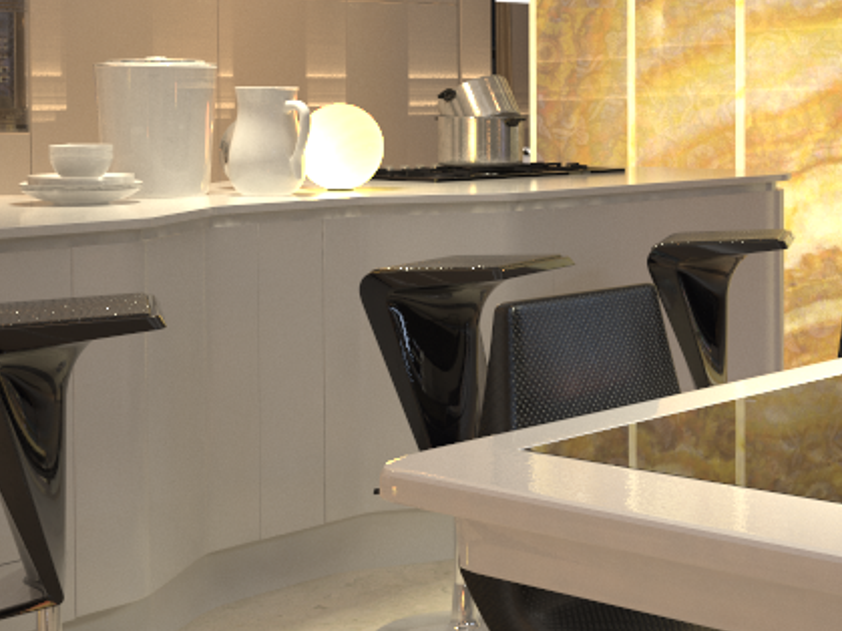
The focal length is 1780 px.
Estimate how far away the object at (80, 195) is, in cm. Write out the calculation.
Edges: (22, 192), (139, 192)
Actual size: about 25.8 cm
Size in pixels = 139 - 22 = 117 px
Depth = focal length * actual size / size in pixels = 1780 * 25.8 / 117 = 392.5 cm
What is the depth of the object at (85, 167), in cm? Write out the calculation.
Edges: (51, 161), (111, 161)
Actual size: about 13.2 cm
Size in pixels = 111 - 51 = 60 px
Depth = focal length * actual size / size in pixels = 1780 * 13.2 / 60 = 391.6 cm
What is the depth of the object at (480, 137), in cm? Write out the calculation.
Edges: (438, 139), (525, 140)
Actual size: about 25.4 cm
Size in pixels = sqrt((525 - 438)^2 + (140 - 139)^2) = 87 px
Depth = focal length * actual size / size in pixels = 1780 * 25.4 / 87 = 519.7 cm
